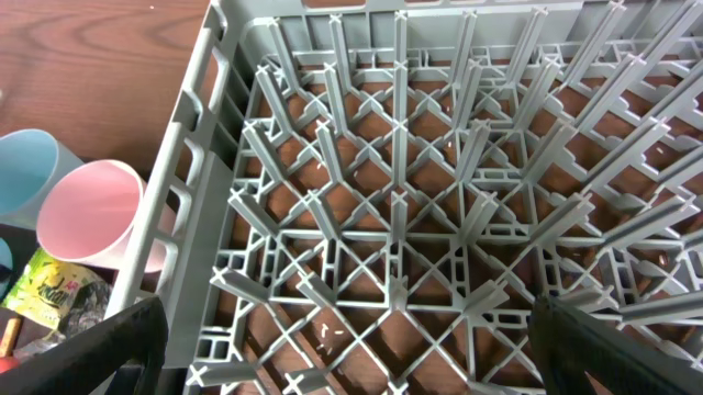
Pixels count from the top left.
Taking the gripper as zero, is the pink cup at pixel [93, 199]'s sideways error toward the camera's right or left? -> Left.
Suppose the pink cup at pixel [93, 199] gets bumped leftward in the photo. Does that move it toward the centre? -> No.
